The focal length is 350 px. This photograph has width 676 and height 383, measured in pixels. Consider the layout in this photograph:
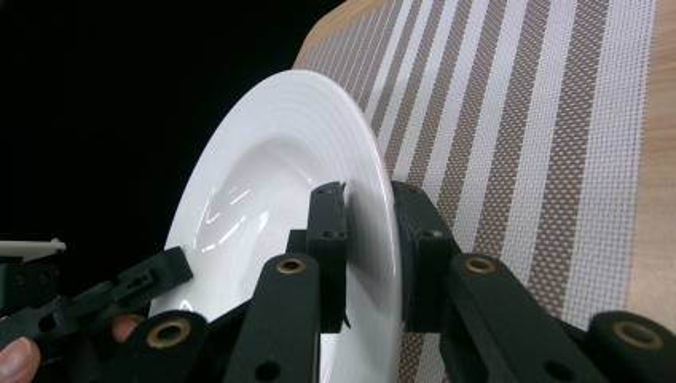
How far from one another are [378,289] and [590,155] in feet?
0.310

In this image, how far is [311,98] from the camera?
14.3cm

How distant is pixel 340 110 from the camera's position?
0.113m

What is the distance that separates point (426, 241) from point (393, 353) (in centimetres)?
2.3

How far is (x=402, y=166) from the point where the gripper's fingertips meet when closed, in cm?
8.3

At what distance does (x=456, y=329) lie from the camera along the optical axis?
2.70 inches

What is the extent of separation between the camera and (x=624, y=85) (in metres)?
0.120

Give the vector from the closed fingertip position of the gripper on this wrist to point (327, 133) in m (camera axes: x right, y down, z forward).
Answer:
(-0.012, -0.027, 0.012)

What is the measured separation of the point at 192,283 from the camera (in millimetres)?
218

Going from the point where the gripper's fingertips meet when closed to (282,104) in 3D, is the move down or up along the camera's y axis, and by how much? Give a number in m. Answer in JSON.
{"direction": "up", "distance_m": 0.049}

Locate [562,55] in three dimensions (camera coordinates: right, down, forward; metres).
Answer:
(0.094, -0.057, 0.144)

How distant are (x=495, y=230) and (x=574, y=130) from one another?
46mm

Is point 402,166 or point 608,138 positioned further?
point 402,166

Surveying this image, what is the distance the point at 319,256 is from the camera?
0.074 metres

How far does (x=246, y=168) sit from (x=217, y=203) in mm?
34

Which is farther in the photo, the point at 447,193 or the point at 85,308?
the point at 85,308

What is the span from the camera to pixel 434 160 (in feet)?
0.565

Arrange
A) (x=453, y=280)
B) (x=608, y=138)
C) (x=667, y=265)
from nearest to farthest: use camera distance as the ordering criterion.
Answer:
(x=453, y=280) < (x=667, y=265) < (x=608, y=138)

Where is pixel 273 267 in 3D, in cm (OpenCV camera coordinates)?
(-1.3, 1.5, 6.9)

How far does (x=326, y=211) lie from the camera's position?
86 mm

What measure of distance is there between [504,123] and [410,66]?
0.092 m

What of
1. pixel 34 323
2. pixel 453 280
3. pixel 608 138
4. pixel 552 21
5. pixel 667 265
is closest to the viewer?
pixel 453 280

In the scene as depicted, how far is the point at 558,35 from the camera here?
148 mm

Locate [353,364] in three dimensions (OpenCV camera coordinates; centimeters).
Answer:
(0.4, 4.1, 8.1)

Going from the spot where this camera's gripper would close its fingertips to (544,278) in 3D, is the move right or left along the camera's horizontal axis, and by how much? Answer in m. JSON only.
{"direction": "right", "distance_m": 0.059}

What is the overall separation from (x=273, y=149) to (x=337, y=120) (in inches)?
2.94

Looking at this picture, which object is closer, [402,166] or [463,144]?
[463,144]
